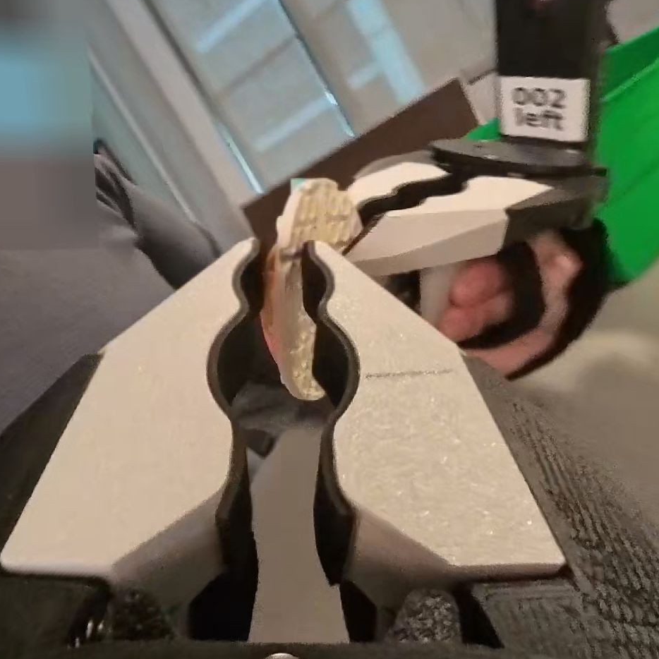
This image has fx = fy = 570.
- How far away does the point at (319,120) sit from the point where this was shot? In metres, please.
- It's 3.263 metres away.
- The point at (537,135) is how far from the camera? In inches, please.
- I'd say 10.8 inches.
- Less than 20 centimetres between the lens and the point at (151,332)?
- yes
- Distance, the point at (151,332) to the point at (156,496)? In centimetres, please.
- Roughly 3.6 centimetres.
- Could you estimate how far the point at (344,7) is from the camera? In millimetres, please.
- Estimated at 2910 millimetres.
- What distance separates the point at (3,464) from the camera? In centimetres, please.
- 7.4 centimetres, roughly.
